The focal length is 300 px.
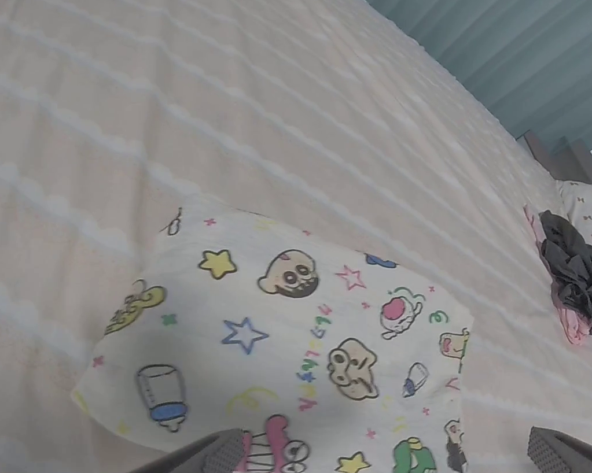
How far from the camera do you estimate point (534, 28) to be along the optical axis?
0.920 m

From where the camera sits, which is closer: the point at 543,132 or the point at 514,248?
the point at 514,248

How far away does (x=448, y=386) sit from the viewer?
0.223 m

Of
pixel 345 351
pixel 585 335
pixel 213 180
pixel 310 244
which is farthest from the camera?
pixel 585 335

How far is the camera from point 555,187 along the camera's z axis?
3.417 ft

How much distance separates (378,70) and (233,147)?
45.9 cm

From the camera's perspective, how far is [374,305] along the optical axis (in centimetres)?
23.7

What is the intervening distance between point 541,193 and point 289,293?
1123 millimetres

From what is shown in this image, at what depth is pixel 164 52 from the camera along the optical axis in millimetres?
348

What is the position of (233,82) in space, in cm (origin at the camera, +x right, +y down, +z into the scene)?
(-8.5, -19.2, 37.4)

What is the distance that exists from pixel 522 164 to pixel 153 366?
48.56 inches

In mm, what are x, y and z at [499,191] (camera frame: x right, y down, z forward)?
(492, -130, 638)

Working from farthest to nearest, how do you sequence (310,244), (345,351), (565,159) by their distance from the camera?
(565,159), (310,244), (345,351)

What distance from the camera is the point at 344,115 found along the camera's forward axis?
1.473 ft

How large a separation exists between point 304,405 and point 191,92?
33.4 cm

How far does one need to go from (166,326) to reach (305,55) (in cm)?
49.4

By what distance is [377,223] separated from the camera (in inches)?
14.08

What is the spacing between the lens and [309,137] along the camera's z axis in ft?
1.262

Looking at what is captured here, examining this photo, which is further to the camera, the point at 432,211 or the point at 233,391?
the point at 432,211

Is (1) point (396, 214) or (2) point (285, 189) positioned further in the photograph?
(1) point (396, 214)

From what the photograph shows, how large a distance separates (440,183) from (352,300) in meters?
0.365

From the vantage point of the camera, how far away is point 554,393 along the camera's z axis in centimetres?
35.5

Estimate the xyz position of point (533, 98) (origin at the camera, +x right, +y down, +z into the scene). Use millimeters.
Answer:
(1134, -775, 1171)
